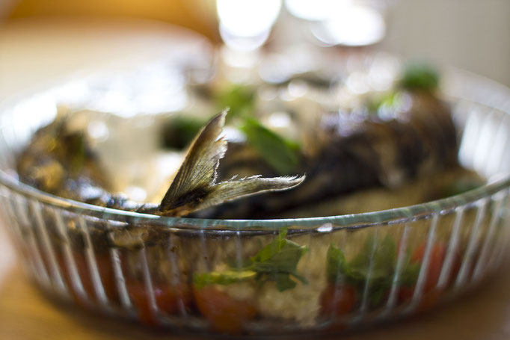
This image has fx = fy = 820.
how long is the thing, the green herb sprig at (264, 266)
Answer in millimeters. -> 46 mm
How far would I have to move to get from the green herb sprig at (264, 266) to the cherry tomato at (431, 275) in a straight line (millimeters)? -> 81 mm
I'd like the real length of the cherry tomato at (431, 275), please. Answer in millimeters. -> 30 mm
gripper aperture needed for the cherry tomato at (431, 275) (millimeters)? -> 20 mm
